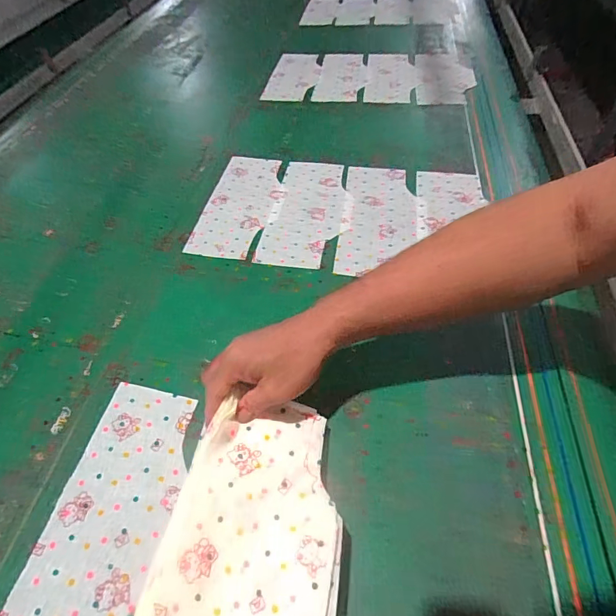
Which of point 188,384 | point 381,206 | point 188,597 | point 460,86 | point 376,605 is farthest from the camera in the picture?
point 460,86

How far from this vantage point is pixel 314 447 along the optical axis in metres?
0.417

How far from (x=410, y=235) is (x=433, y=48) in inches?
32.84

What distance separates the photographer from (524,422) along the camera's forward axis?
0.473 m

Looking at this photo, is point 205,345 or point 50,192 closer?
point 205,345

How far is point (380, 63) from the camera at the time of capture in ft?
3.542

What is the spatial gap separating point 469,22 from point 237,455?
59.41 inches

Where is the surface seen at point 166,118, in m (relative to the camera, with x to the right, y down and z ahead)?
(-0.335, -0.448, 0.938)

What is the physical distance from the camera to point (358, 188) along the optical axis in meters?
0.746

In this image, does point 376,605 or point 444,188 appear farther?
point 444,188

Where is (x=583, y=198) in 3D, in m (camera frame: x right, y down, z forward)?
(0.212, -0.086, 0.344)

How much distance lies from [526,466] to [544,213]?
0.830ft

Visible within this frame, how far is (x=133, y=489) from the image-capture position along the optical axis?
1.370 feet

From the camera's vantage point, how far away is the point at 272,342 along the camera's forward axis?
0.389 m

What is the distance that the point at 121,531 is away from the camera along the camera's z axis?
1.291 ft

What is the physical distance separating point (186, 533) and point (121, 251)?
441 mm

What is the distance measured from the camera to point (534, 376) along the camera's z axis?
0.520 m

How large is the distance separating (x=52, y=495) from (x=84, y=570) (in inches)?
3.37

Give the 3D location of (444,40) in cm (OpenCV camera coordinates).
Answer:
(39.2, -78.0, 123.2)

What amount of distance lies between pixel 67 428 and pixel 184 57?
1.155 metres

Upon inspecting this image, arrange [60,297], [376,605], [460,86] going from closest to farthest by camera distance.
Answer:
[376,605], [60,297], [460,86]

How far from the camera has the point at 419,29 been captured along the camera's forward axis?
1335 mm
